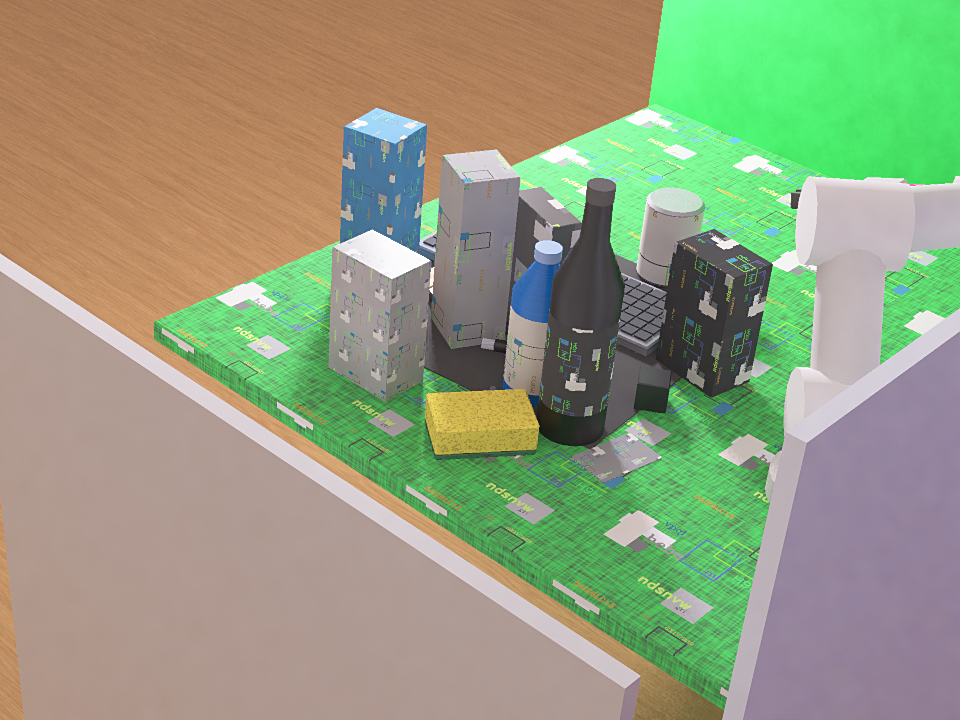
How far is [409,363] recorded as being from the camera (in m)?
1.84

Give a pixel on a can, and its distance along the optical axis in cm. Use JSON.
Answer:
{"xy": [666, 228], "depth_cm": 204.1}

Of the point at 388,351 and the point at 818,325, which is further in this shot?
the point at 388,351

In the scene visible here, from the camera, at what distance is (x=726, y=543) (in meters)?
1.67

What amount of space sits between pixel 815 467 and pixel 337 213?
2.51m

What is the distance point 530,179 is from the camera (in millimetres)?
2320

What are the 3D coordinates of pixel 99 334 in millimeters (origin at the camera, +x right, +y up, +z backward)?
(-372, 25, -1601)

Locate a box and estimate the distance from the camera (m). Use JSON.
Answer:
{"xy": [383, 178], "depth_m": 1.955}

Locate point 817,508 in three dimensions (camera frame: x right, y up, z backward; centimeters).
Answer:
(28.7, -12.6, -139.4)

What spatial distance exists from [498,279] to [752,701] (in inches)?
24.57

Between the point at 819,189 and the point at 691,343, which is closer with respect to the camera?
the point at 819,189

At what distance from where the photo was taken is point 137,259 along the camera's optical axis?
350.9 centimetres

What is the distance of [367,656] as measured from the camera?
1479 millimetres

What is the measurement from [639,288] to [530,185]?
32.4 centimetres

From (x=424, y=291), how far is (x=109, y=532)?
0.42 meters

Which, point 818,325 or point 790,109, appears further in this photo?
point 790,109

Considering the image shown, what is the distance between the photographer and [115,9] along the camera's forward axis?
4654mm

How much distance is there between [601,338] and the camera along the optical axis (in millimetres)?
1716

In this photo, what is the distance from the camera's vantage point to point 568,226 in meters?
1.84
